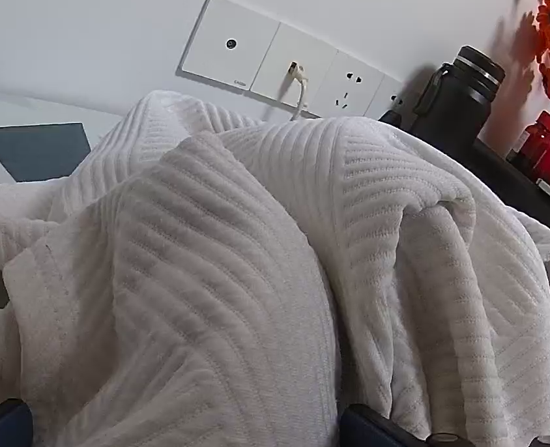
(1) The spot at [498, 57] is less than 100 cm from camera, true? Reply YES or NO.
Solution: YES
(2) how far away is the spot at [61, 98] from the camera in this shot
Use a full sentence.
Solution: The distance between the lens and the spot at [61, 98] is 0.474 m.
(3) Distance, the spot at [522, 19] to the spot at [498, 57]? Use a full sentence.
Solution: Taking depth into account, the spot at [522, 19] and the spot at [498, 57] are 0.088 m apart.
